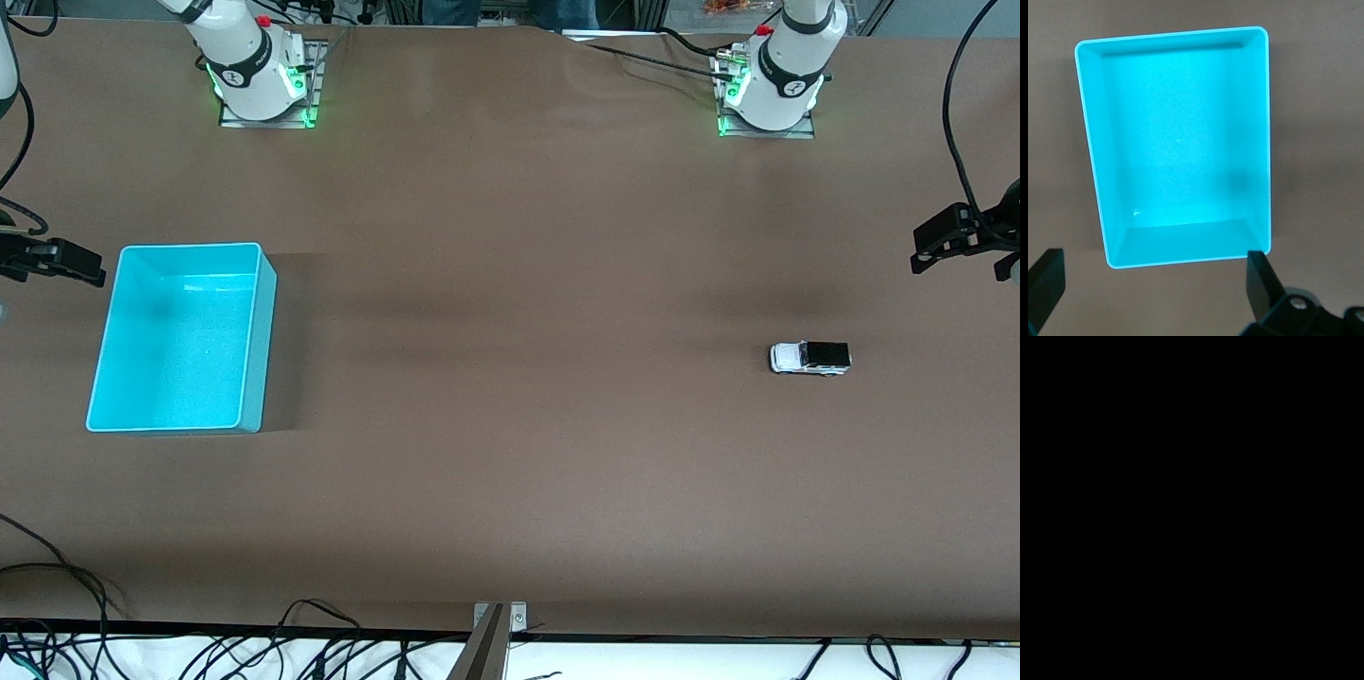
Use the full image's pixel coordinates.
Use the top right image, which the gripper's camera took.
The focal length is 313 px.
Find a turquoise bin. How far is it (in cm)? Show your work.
Location: (1265, 126)
Opposite edges: (1090, 155), (1269, 140)
Size in the image = √((1269 − 1090)² + (155 − 140)²) = 180 px
Physical size ≈ 21.4 cm
Depth = focal length × physical size / size in the image = 313 × 21.4 / 180 = 37.2 cm
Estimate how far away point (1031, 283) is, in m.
0.118
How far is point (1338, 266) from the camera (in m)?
0.502
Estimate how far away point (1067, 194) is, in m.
0.466
